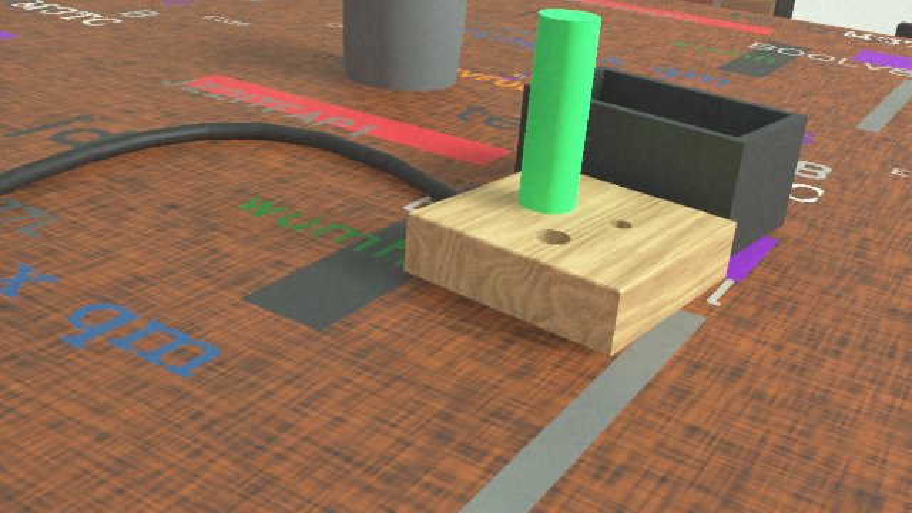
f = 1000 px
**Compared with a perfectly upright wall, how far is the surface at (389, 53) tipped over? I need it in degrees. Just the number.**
3

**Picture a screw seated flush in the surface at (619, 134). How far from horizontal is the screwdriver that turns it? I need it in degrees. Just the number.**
0

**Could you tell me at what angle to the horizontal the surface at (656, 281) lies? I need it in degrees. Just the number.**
89

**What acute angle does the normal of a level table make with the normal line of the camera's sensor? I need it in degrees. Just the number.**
66

